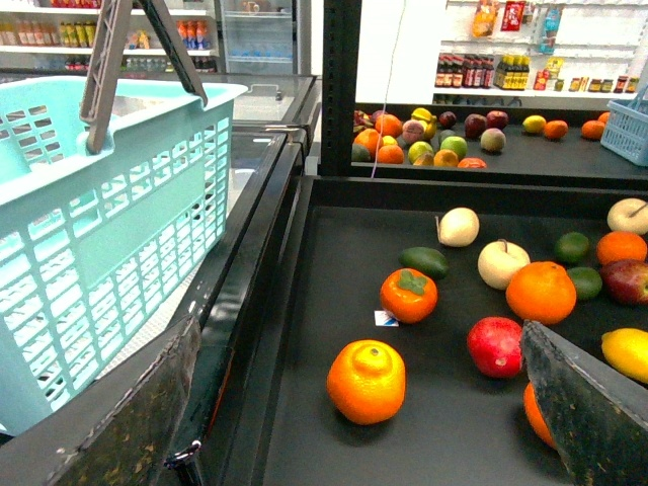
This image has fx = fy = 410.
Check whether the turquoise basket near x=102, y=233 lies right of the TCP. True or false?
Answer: False
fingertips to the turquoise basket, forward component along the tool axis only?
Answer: Roughly 177 millimetres
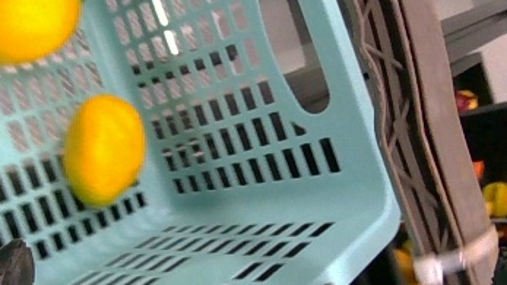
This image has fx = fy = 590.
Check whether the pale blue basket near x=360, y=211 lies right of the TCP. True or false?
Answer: True
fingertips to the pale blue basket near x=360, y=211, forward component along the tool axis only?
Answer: Roughly 225 millimetres
